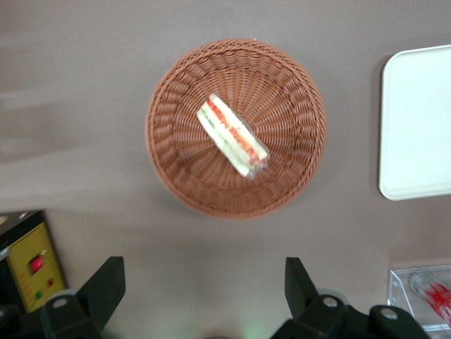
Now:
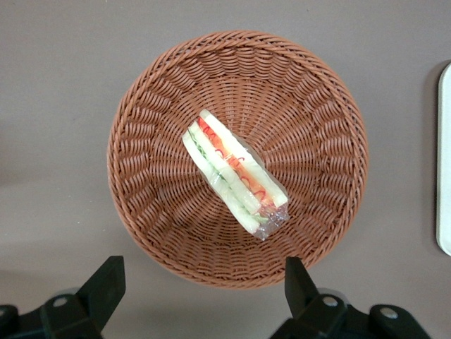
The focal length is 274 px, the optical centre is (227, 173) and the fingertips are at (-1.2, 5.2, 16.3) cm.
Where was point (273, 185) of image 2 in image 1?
[258, 145]
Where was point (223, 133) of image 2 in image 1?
[226, 110]
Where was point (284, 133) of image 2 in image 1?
[269, 109]
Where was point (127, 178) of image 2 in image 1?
[159, 142]
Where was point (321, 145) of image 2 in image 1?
[296, 118]
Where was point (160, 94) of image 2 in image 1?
[181, 82]
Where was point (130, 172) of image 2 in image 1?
[160, 138]
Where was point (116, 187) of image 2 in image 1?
[152, 149]
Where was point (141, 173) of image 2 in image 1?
[168, 139]
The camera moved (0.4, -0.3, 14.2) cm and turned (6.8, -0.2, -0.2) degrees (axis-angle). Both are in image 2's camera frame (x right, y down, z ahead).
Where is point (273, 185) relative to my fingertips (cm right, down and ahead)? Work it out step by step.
Match in image 1: (258, 145)
Lens distortion: small
Without the rotation = (258, 145) rotated by (-6.8, 0.2, 0.2) degrees = (259, 178)
Parallax in x = 259 - 273 = -14 px
Pixels from centre = 259 - 227 = 32 px
Depth = (focal length * move right - pixels from centre * move ahead) / parallax = (274 * 0.4 - 32 * 14.2) / (-14) = (109.6 - 454.4) / (-14) = -344.8 / (-14) = 24.6 cm
Right of the camera = (x - centre x) * depth / focal length = (273 - 227) * 24.6 / 274 = 4.1 cm
Down from the camera = (y - centre y) * depth / focal length = (185 - 173) * 24.6 / 274 = 1.1 cm
Offset = (right, down, depth) - fingertips = (4.1, 1.1, 24.6) - (-1.2, 5.2, 16.3) = (5.3, -4.1, 8.3) cm
Would closing now pinch that exact spot? no
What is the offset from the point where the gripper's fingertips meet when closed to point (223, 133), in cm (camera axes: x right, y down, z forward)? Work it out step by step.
Match in image 1: (226, 110)
Lens distortion: small, but there's too little parallax to triangulate reliably
Depth ≈ 28.5 cm
Right of the camera = (x - centre x) * depth / focal length = (223 - 227) * 28.5 / 274 = -0.4 cm
Down from the camera = (y - centre y) * depth / focal length = (133 - 173) * 28.5 / 274 = -4.2 cm
Offset = (right, down, depth) - fingertips = (-0.4, -4.2, 28.5) - (-1.2, 5.2, 16.3) = (0.8, -9.4, 12.2) cm
Would closing now pinch that exact spot? no
